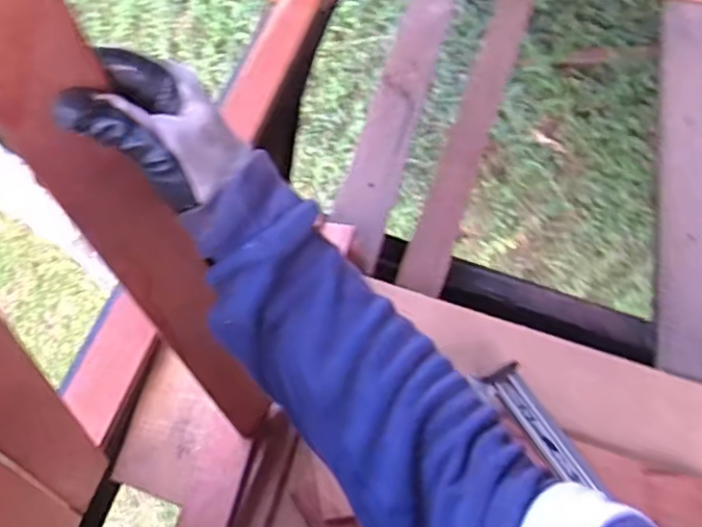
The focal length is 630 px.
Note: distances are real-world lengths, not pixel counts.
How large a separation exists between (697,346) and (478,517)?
0.81m

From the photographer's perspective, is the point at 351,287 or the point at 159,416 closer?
the point at 351,287

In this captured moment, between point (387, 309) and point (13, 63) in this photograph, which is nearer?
point (13, 63)

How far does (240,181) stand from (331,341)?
10.9 cm

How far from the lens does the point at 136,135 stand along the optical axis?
12.87 inches

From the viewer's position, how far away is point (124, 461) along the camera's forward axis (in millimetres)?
800

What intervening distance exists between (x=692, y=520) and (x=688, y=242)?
458 millimetres

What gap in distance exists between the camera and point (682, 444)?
0.96 meters

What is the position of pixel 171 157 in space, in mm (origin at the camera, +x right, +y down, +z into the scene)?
(-101, -59, 338)

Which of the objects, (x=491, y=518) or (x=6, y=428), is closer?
(x=491, y=518)

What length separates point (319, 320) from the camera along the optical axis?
1.262ft

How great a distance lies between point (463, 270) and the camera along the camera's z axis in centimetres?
113.7

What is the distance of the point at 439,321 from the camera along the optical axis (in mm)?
967

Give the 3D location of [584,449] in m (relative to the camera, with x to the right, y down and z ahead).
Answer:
(0.295, 0.240, 0.924)

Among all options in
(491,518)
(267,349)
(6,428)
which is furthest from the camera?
(6,428)

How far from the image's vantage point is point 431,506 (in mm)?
368

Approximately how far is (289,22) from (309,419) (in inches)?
39.30

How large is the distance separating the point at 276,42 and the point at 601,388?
0.81 m

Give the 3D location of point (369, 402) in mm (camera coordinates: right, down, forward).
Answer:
(7, 79, 381)

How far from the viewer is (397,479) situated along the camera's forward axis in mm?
375

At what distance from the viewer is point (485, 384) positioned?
2.800 feet

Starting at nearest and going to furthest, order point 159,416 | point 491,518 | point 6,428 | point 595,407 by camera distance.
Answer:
point 491,518 < point 6,428 < point 159,416 < point 595,407

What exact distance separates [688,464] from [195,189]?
85.4cm
